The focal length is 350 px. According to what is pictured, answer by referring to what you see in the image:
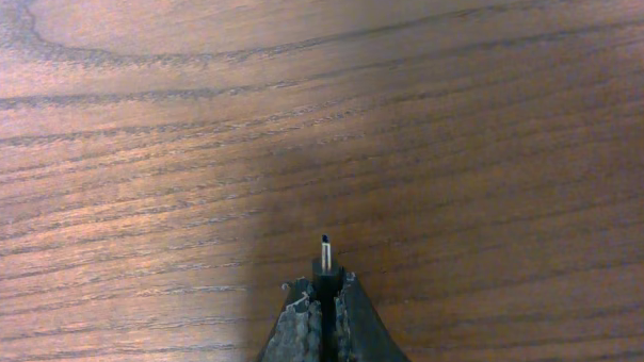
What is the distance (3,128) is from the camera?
0.391 ft

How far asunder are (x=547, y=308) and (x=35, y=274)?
15.4cm

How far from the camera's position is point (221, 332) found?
0.10m

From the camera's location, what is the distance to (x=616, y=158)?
95mm

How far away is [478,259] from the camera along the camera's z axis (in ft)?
0.31

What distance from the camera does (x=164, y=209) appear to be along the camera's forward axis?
108 mm

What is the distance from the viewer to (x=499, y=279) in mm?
94

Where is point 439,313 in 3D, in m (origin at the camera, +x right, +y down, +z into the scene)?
(0.032, 0.036, 0.095)

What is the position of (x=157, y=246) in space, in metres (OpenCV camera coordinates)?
(-0.051, 0.020, 0.107)

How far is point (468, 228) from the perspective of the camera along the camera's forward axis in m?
0.10

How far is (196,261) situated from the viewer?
0.343ft

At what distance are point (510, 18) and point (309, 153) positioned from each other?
0.07 metres

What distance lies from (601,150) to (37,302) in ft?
0.58

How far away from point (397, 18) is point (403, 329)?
92 mm

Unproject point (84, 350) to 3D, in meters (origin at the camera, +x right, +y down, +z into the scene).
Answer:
(-0.073, 0.053, 0.105)

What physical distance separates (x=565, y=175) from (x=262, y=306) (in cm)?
9.3

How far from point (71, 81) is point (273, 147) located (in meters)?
0.08

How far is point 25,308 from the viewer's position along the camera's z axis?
10.9 cm
